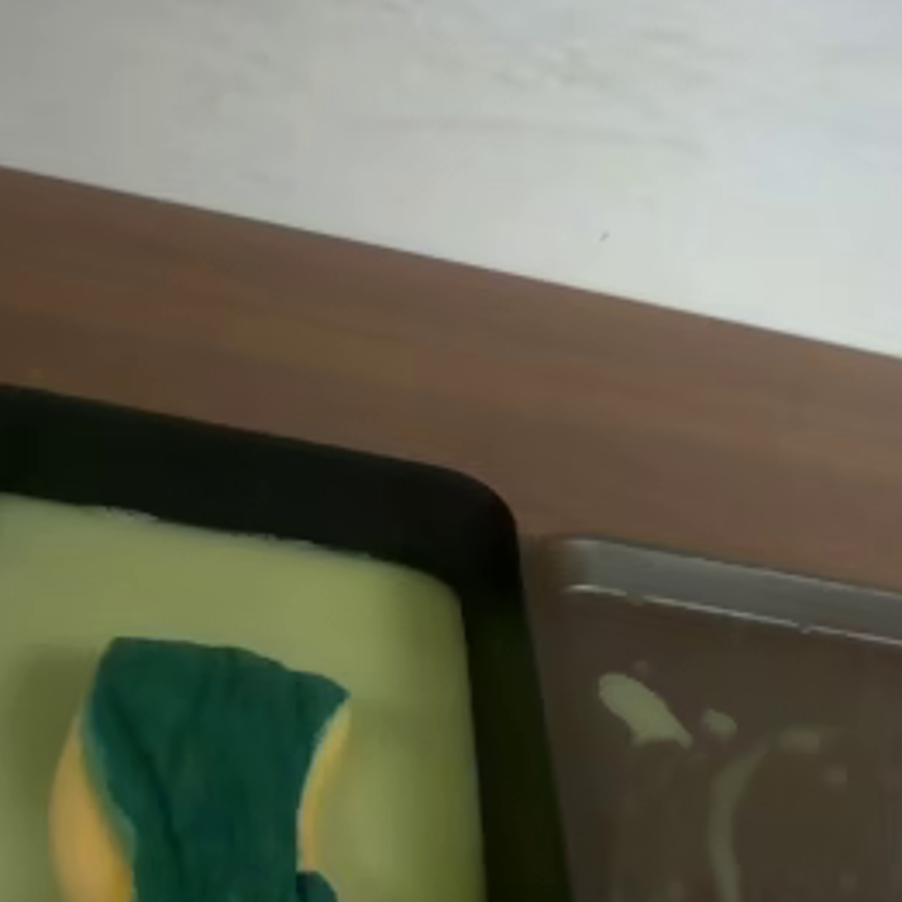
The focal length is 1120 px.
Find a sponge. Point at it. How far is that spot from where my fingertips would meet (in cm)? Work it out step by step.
Where the fingertips would meet: pixel (370, 779), depth ≈ 9.5 cm
Sponge: pixel (208, 741), depth ≈ 26.8 cm
Forward = object depth - fingertip depth = 26.8 - 9.5 = 17.3 cm
Right of the fingertips ≈ -4.1 cm
Down from the fingertips ≈ 5.2 cm
Total distance = sqrt(forward^2 + right^2 + down^2) = sqrt(17.3^2 + (-4.1)^2 + 5.2^2) = 18.5 cm
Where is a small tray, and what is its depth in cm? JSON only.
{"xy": [748, 879], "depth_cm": 30.8}
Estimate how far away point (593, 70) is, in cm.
58.5
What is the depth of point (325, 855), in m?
0.281
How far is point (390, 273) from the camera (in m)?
0.611
